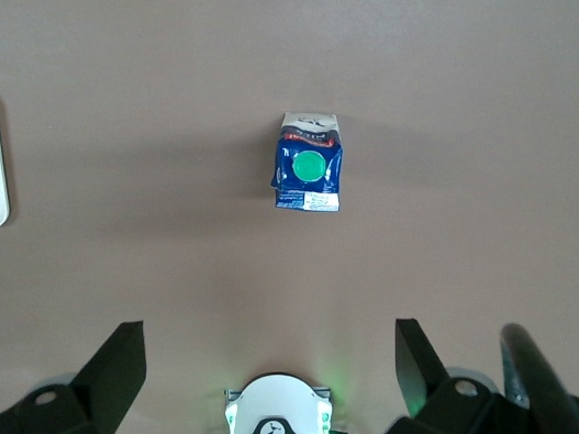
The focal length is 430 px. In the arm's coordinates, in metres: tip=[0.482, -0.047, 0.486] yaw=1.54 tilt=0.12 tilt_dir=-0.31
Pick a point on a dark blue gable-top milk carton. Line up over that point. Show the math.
Dark blue gable-top milk carton: pixel (309, 151)
Spot straight below the gripper: (293, 165)
Error right in the image ~ 0.017 m
Error up in the image ~ 0.014 m
Image right, in the arm's axes = (cos(yaw), sin(yaw)) = (cos(1.54), sin(1.54)) = (0.031, 1.000)
Image up, in the arm's axes = (-sin(yaw), cos(yaw)) = (-1.000, 0.031)
Move = error right * image right + error up * image up = 0.017 * (0.031, 1.000) + 0.014 * (-1.000, 0.031) = (-0.013, 0.017) m
New position = tip + move = (0.482, -0.047) + (-0.013, 0.017) = (0.469, -0.030) m
Length of the move = sqrt((-0.013)**2 + 0.017**2) = 0.021 m
Lined up already (within 0.02 m)? 0.021 >= 0.02, so no
